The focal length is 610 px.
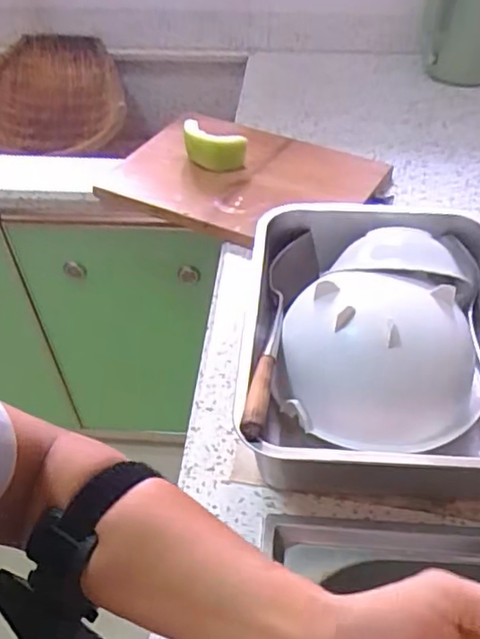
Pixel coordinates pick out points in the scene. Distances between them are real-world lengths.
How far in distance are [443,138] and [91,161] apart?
1.998ft

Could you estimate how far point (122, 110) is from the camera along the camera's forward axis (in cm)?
134.6

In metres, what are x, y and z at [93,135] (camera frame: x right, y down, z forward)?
(-0.312, -0.382, 1.397)

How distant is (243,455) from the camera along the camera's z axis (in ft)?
2.08

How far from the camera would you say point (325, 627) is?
0.814 feet

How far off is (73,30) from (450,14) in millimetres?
756

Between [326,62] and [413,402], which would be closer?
[413,402]

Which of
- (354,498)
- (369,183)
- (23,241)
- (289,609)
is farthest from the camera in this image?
(23,241)

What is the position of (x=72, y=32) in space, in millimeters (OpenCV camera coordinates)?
(-346, -581, 1385)

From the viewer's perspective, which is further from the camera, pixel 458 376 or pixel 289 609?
pixel 458 376

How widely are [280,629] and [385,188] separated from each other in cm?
82.1

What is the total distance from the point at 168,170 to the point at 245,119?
1.473ft

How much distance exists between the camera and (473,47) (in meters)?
1.27

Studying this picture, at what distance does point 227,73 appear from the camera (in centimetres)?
135.7

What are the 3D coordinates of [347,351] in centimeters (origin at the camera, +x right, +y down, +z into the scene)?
(11.0, 3.6, 61.0)

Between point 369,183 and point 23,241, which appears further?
point 23,241

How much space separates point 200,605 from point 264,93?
126.9 centimetres

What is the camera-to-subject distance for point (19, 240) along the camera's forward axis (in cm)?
110.6

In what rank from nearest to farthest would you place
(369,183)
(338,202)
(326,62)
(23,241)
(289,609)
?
(289,609)
(338,202)
(369,183)
(23,241)
(326,62)

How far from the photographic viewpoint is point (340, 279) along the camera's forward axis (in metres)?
0.66

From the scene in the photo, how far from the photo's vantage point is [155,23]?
4.478ft

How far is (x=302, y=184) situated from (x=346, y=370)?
0.46 m

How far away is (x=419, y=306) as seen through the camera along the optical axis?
59.9cm
